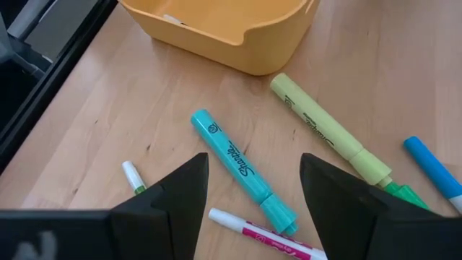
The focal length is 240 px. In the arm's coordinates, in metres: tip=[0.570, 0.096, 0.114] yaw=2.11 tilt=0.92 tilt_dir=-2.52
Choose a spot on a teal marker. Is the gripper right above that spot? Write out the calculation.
Teal marker: at (241, 170)
Spot straight below the gripper: (254, 211)
Error right in the image ≈ -0.008 m
Error up in the image ≈ 0.027 m
Image right, in the arm's axes = (cos(yaw), sin(yaw)) = (cos(2.11), sin(2.11)) = (-0.513, 0.858)
Image up, in the arm's axes = (-sin(yaw), cos(yaw)) = (-0.858, -0.513)
Move = error right × image right + error up × image up = -0.008 × (-0.513, 0.858) + 0.027 × (-0.858, -0.513) = (-0.019, -0.021) m
Goal = tip + move = (0.570, 0.096) + (-0.019, -0.021) = (0.551, 0.075) m
Length of the move = √((-0.019)² + (-0.021)²) = 0.028 m
Lined up (within 0.02 m)? 0.028 ≥ 0.02, so no
